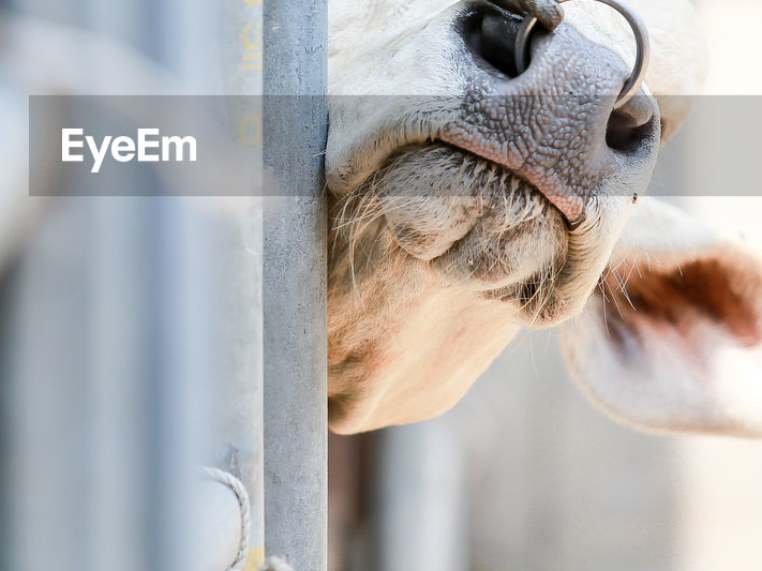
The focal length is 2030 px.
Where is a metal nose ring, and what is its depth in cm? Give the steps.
Location: (613, 4)
Edges: (527, 18), (647, 50)
Span in pixels = √((647 − 527)² + (50 − 18)²) = 124 px
Physical span ≈ 7.0 cm
Distance from the camera = focal length × physical span ÷ span in pixels = 2030 × 7.0 ÷ 124 = 114.6 cm
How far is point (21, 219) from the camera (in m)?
0.682
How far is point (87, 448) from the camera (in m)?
0.688
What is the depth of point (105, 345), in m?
0.695
